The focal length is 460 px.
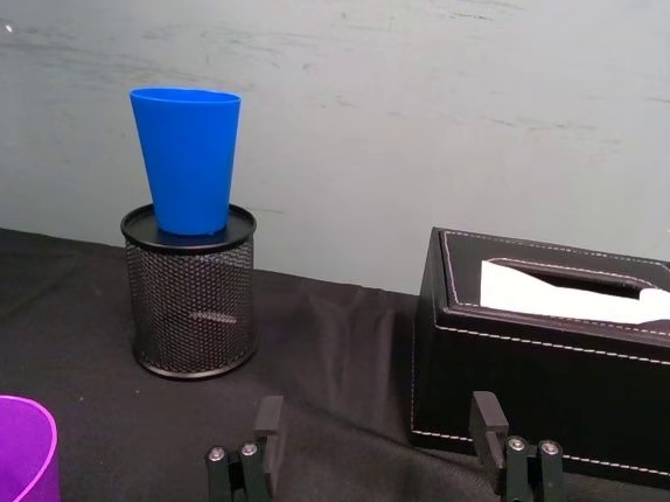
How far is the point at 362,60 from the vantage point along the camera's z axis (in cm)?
64.4

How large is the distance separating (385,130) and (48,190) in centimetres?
58.5

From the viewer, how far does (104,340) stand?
13.23 inches

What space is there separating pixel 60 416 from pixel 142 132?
6.76 inches

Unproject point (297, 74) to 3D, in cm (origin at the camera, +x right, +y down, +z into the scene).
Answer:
(-5.4, -25.4, 66.4)

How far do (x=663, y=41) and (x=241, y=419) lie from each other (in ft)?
2.231

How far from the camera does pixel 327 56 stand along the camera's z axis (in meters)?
0.649

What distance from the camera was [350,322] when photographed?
38.8cm

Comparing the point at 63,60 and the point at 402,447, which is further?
the point at 63,60

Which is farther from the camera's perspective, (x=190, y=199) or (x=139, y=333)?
(x=139, y=333)

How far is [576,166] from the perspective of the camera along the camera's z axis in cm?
66.1

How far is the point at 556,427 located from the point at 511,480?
15.1 cm

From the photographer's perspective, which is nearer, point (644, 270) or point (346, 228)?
point (644, 270)

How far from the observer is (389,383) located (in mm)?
321

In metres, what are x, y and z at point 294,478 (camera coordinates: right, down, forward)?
(-0.021, 0.122, 0.243)

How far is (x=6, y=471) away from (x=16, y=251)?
323 millimetres

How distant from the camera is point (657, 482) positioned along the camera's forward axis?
255 mm

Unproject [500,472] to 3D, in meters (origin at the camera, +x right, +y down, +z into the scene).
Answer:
(0.048, 0.065, 0.132)

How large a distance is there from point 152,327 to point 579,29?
24.63 inches

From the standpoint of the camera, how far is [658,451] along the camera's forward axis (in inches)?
9.74

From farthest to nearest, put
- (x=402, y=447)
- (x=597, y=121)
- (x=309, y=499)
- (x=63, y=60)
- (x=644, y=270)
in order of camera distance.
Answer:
1. (x=63, y=60)
2. (x=597, y=121)
3. (x=644, y=270)
4. (x=402, y=447)
5. (x=309, y=499)

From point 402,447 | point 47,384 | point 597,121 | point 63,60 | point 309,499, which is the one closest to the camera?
point 309,499

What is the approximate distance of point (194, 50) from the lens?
67.1 cm
